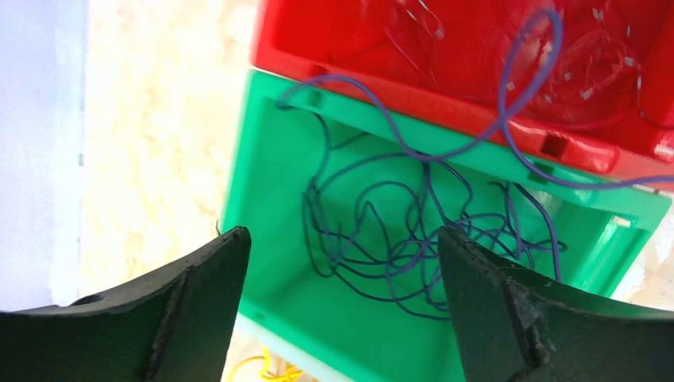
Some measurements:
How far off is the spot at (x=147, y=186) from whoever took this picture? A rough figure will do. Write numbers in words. Thirty-one centimetres.
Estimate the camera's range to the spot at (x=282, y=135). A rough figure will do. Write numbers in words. Seventeen centimetres.
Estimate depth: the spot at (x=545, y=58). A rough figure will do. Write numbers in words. Seventeen centimetres.
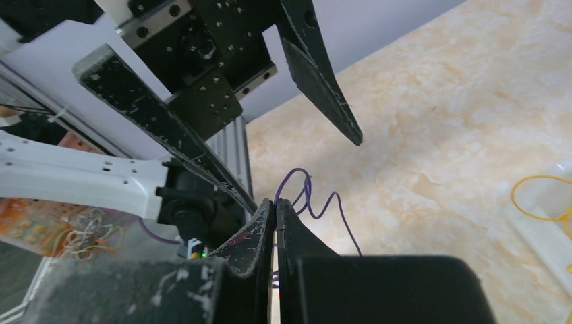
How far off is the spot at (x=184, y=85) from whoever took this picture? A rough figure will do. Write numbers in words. Eighteen centimetres.
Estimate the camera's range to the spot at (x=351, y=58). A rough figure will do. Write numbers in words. Sixty-three centimetres.
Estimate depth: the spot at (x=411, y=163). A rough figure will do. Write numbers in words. Thirty-nine centimetres.
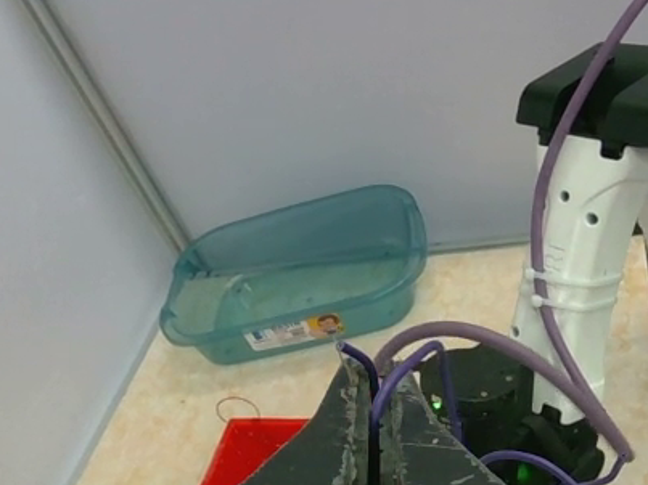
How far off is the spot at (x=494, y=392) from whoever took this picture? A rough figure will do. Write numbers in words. Forty-one centimetres.
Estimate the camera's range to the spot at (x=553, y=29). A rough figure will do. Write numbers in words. Eighty-two centimetres.
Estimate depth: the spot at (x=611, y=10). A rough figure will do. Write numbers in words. Seventy-nine centimetres.
